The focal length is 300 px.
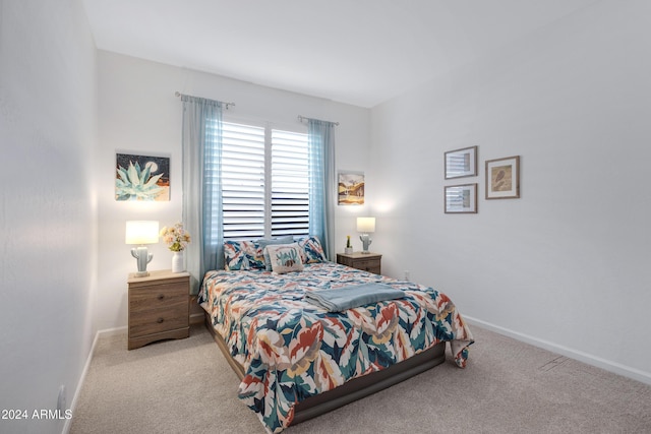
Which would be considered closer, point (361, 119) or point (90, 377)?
point (90, 377)

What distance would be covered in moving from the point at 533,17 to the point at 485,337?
3.18 metres

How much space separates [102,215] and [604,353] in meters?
4.97

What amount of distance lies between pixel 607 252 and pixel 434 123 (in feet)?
7.74

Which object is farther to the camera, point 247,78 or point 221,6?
point 247,78

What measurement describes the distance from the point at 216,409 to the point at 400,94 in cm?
446

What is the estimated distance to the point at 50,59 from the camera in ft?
5.23

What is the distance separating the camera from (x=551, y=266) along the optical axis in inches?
115

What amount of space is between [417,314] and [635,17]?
293 cm

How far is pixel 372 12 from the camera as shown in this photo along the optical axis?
2.71 m

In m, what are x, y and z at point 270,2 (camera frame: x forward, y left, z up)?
(2.56, 0.47, 1.82)

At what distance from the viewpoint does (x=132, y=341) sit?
293 cm

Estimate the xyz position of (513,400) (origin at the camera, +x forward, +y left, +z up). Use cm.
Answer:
(212, -132, -129)

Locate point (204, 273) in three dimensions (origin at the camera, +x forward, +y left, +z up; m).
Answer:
(3.62, 1.44, -0.68)

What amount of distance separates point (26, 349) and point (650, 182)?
3.97 metres

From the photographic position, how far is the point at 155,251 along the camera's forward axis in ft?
11.5

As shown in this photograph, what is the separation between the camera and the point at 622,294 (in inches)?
98.0

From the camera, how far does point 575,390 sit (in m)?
2.25

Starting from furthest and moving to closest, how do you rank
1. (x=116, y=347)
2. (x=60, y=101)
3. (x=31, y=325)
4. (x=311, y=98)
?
(x=311, y=98)
(x=116, y=347)
(x=60, y=101)
(x=31, y=325)

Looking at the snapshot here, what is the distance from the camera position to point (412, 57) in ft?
11.5

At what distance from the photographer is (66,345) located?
6.15ft

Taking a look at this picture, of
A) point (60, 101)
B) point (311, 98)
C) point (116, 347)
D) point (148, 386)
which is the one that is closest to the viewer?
point (60, 101)

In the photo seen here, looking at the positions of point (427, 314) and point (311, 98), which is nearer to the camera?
point (427, 314)
